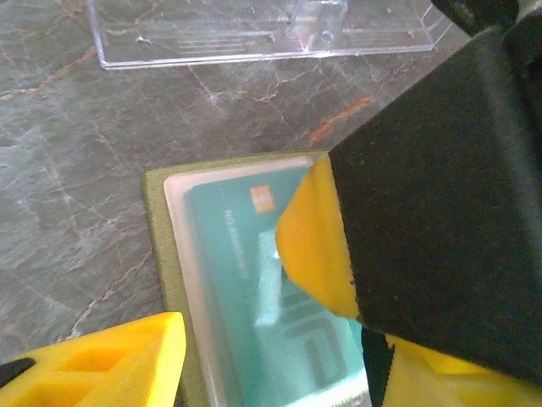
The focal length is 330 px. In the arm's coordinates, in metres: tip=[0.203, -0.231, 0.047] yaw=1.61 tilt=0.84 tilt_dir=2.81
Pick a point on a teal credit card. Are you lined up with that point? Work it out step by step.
Teal credit card: at (286, 352)
Going straight down, the gripper lands at: (242, 324)
Gap right in the picture ≈ 0.017 m
Gap up in the picture ≈ -0.010 m
Picture right, in the arm's axes = (cos(yaw), sin(yaw)) = (cos(1.61), sin(1.61)) = (-0.039, 0.999)
Picture up, in the arm's axes = (-sin(yaw), cos(yaw)) = (-0.999, -0.039)
Move = gap right · picture right + gap up · picture up = 0.017 · (-0.039, 0.999) + (-0.010) · (-0.999, -0.039) = (0.009, 0.017) m
Goal = tip + move = (0.203, -0.231) + (0.009, 0.017) = (0.212, -0.214) m
Length of the move = √(0.009² + 0.017²) = 0.019 m
Lined up (within 0.02 m)? 0.019 < 0.02, so yes
